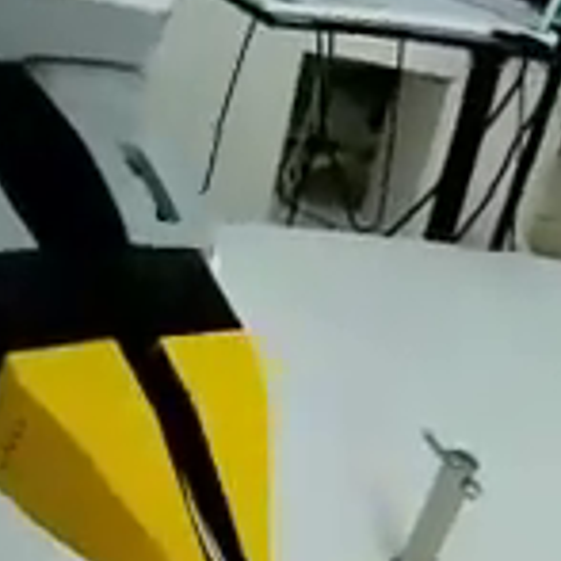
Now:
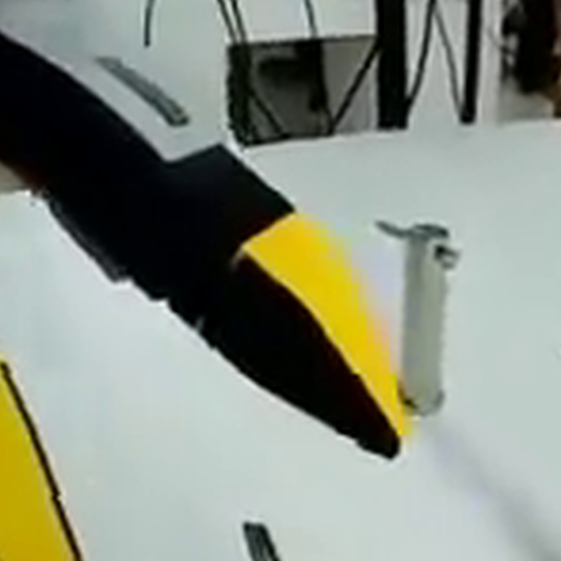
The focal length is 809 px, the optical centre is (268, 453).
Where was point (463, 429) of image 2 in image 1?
out of view
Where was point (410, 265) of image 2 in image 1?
[438, 480]
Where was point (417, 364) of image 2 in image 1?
[420, 548]
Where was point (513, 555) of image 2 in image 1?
out of view
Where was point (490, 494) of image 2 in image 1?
out of view
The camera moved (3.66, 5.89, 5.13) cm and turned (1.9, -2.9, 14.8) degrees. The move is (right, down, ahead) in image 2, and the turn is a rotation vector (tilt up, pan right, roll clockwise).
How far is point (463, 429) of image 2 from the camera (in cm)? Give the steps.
In image 1: out of view, so can't triangulate
Depth ≈ 26.3 cm
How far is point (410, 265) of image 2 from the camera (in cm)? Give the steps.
In image 1: (438, 480)
Lens distortion: too large to triangulate
Depth ≈ 24.4 cm
